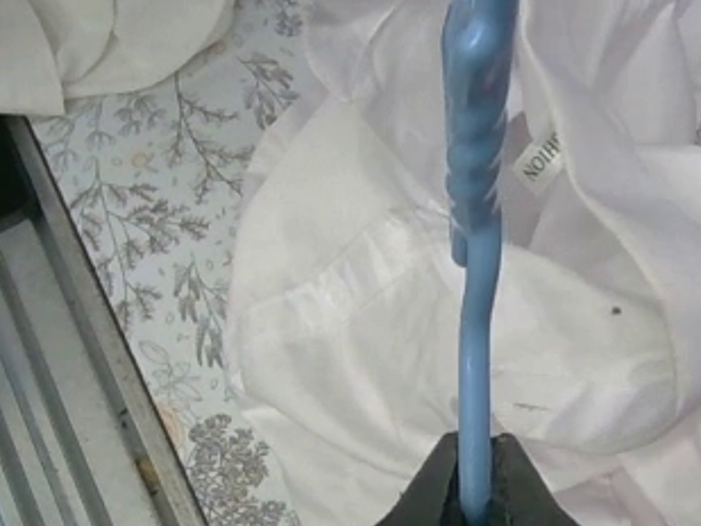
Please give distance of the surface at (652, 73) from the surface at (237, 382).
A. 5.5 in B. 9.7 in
B.
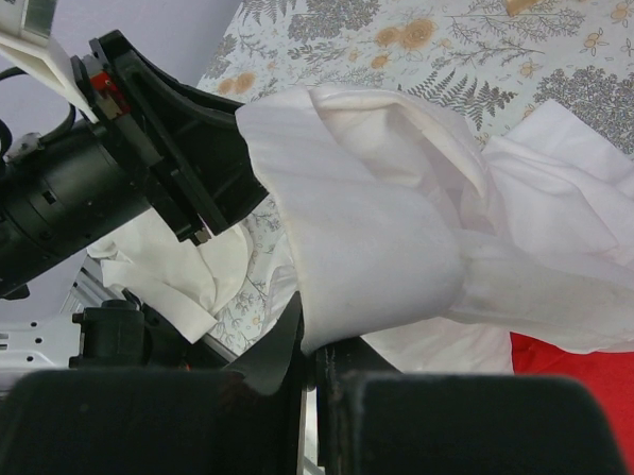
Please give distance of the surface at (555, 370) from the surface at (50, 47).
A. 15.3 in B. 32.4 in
A.
